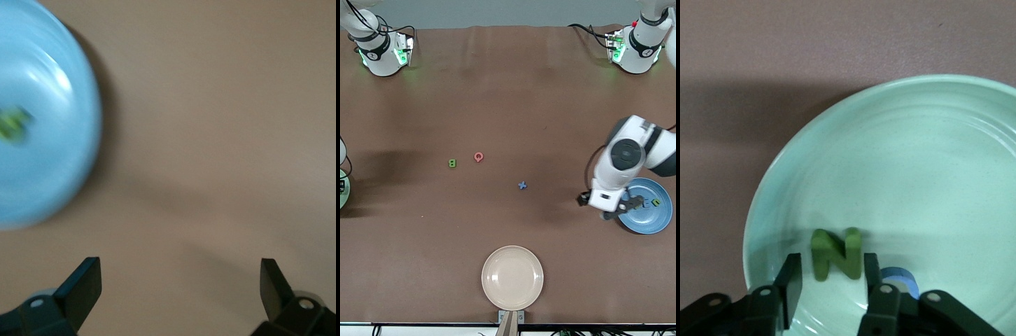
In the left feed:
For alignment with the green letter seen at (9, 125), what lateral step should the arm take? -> left: 6.3 in
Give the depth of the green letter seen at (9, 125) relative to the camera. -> about 9.5 in
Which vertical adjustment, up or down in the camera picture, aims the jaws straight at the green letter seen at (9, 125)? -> up
